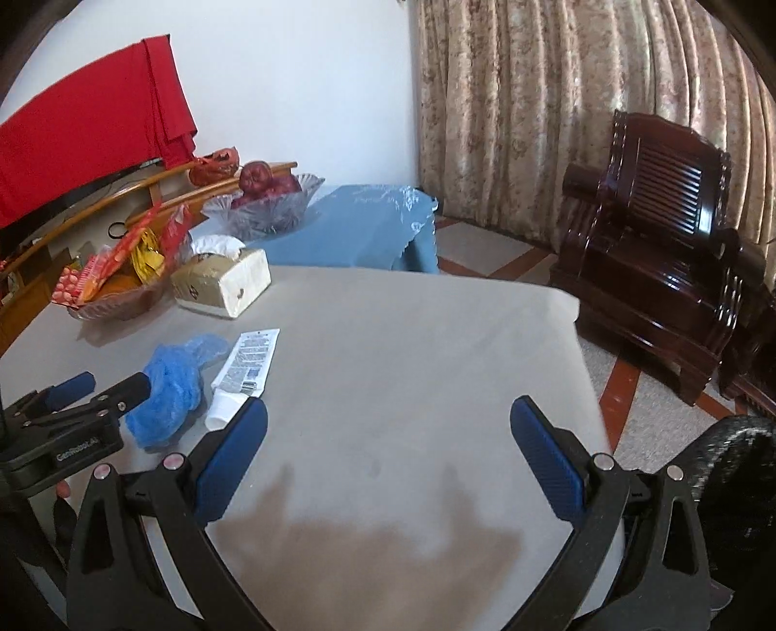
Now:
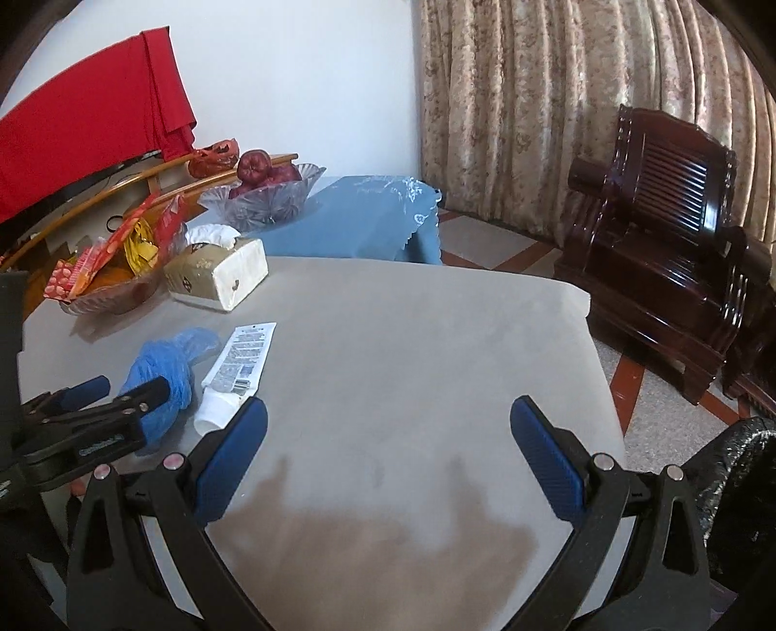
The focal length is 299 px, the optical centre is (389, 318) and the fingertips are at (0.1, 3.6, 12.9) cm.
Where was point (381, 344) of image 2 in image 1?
[378, 349]
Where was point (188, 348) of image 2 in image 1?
[198, 354]
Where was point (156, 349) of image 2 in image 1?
[167, 353]
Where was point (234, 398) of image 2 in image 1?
[242, 399]
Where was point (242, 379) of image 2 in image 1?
[249, 381]
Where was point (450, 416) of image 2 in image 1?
[444, 416]
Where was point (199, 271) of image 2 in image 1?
[205, 279]
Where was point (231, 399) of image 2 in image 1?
[240, 399]
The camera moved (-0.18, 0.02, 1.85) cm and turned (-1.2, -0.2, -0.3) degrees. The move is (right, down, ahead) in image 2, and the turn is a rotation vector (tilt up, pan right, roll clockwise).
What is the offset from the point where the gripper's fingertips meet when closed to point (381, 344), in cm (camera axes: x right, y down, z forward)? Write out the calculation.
Same point in image 1: (378, 349)
Lens distortion: small
Corrected for the turn = (378, 349) rotated by (1.2, 0.2, 0.3) degrees = (379, 343)
Disparity in x = 379 - 381 = -2 px, too small to triangulate
Estimated depth ≈ 24.5 cm
Right of the camera = (x - centre x) * depth / focal length = (381 - 389) * 24.5 / 299 = -0.7 cm
Down from the camera = (y - centre y) * depth / focal length = (344 - 318) * 24.5 / 299 = 2.1 cm
Offset = (right, down, depth) - fingertips = (-0.7, 2.1, 24.5) - (0.1, 3.6, 12.9) = (-0.8, -1.5, 11.6) cm
Would closing now pinch that exact spot? no
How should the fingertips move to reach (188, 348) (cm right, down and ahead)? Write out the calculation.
Same point in image 1: (198, 354)
Lens distortion: too large to triangulate
Estimated depth ≈ 22.5 cm
Right of the camera ≈ -18.2 cm
Down from the camera ≈ 2.7 cm
Offset = (right, down, depth) - fingertips = (-18.2, 2.7, 22.5) - (0.1, 3.6, 12.9) = (-18.3, -0.9, 9.6) cm
Would closing now pinch that exact spot? no
